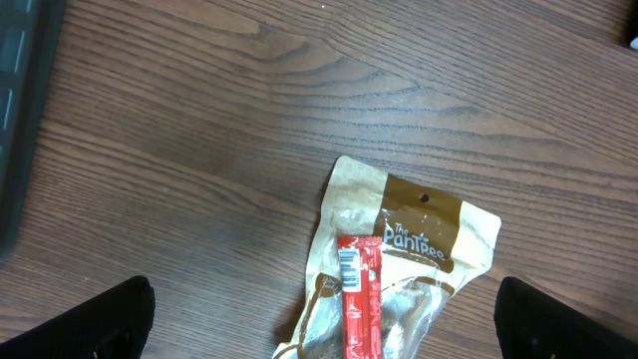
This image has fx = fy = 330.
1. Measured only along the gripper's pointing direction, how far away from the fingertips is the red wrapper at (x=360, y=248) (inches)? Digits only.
5.0
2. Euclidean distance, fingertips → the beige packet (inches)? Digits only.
7.4
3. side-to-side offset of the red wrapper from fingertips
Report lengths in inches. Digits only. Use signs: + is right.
1.2
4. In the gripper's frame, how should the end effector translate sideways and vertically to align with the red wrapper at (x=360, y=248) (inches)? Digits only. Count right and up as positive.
[1.2, -3.2]
